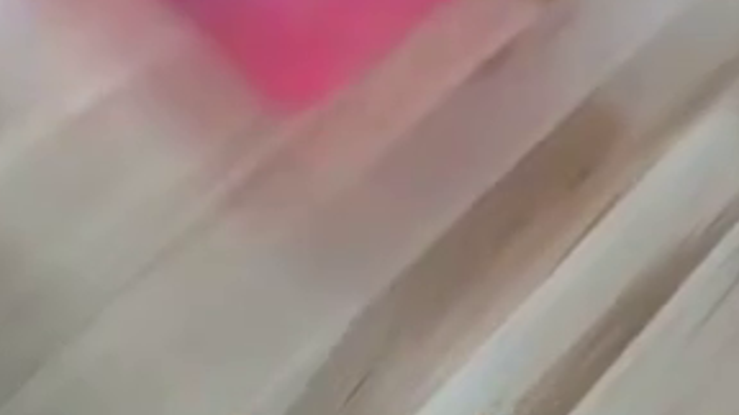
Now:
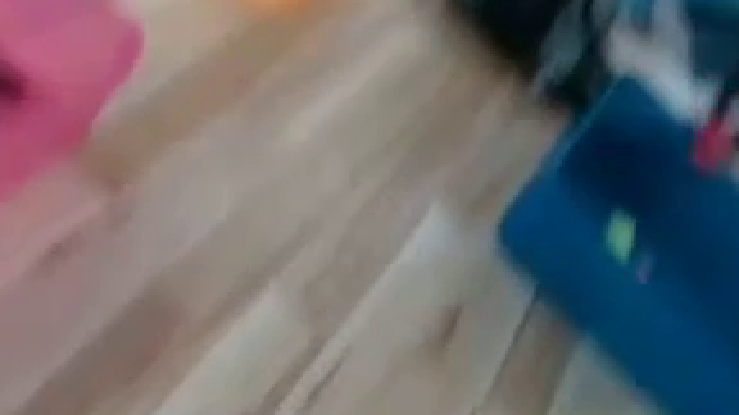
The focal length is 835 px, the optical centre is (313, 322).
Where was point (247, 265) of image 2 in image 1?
[694, 77]
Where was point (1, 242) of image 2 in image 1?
[442, 50]
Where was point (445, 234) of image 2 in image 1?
out of view
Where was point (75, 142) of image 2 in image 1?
out of view
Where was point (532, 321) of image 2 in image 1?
out of view
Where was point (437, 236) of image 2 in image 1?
out of view
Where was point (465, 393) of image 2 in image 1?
out of view
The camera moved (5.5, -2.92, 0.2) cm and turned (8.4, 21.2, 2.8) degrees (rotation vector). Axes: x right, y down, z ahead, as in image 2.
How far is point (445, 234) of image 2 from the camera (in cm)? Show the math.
Match in image 1: out of view, so can't triangulate
Depth: about 53.4 cm
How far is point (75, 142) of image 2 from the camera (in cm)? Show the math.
Match in image 1: out of view, so can't triangulate
Depth: about 42.5 cm
